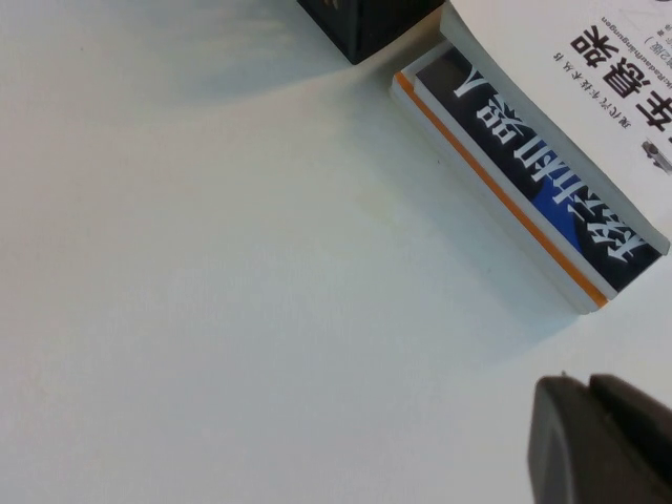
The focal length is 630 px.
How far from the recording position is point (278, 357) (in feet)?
1.296

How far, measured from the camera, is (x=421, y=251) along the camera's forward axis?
0.411 m

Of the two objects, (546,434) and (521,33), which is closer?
(546,434)

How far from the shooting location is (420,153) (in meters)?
0.429

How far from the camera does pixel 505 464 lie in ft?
1.230

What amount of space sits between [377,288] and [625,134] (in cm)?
16.7

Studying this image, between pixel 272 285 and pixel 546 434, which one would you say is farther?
pixel 272 285

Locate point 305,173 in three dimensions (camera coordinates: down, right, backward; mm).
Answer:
(-59, -18, -428)

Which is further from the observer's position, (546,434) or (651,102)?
(651,102)

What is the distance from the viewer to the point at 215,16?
0.465 m

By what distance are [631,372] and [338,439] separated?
0.182 meters

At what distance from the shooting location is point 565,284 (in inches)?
15.24

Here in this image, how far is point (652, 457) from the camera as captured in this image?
0.085 m

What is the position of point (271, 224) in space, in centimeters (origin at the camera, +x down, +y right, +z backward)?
(-2.4, -4.0, -41.9)

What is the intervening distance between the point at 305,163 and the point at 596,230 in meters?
0.188

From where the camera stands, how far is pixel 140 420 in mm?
388

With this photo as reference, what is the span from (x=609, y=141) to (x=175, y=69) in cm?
29.2

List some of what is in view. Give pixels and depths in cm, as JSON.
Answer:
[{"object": "white book", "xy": [588, 85], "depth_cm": 36.5}, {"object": "navy book", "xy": [525, 201], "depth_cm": 38.0}]
